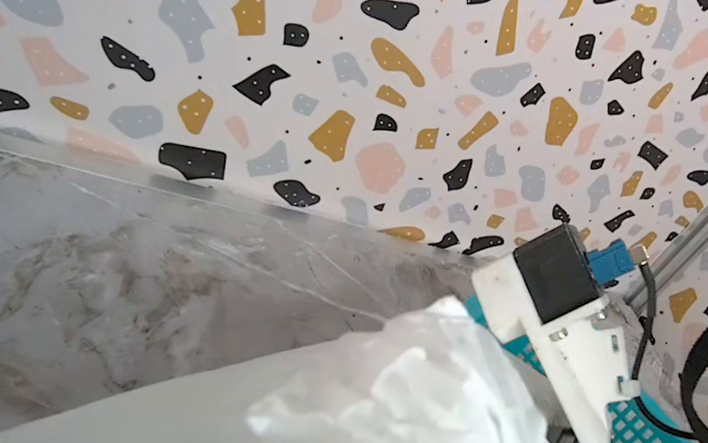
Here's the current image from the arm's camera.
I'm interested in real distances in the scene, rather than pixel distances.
Euclidean distance the spot at pixel x=233, y=18 to the spot at pixel x=107, y=339 ... 25.2 cm
the spot at pixel x=130, y=333 depth estimate ... 46.1 cm
foreground pick, the spot at pixel x=379, y=219 vs the spot at pixel x=233, y=18 ... the spot at pixel x=233, y=18
the spot at pixel x=107, y=339 depth value ... 45.1 cm
